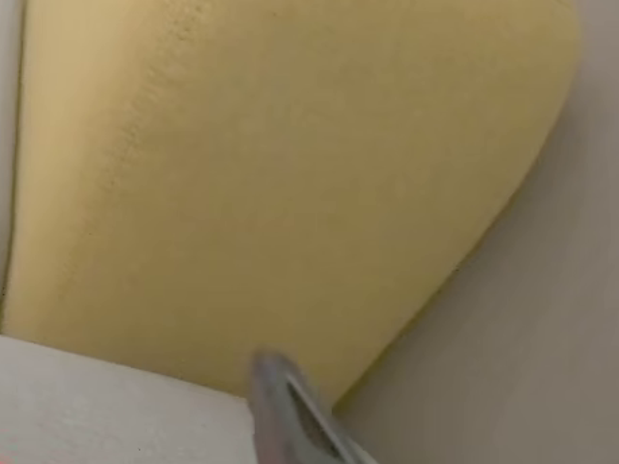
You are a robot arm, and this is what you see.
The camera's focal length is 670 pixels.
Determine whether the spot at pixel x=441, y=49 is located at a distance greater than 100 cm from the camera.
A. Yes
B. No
B.
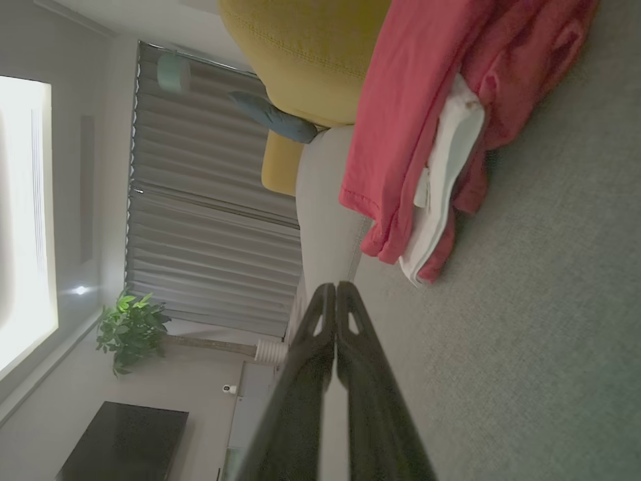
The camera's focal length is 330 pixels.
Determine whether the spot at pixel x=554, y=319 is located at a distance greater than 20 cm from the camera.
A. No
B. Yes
A.
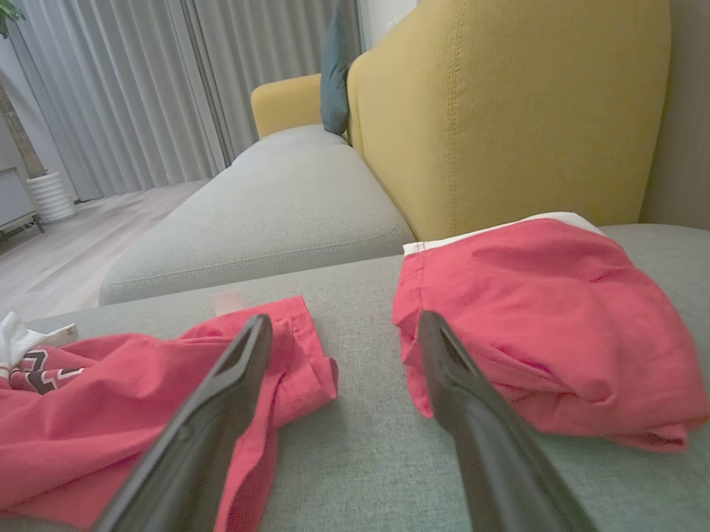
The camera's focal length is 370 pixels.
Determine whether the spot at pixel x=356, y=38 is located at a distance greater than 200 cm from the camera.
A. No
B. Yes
B.
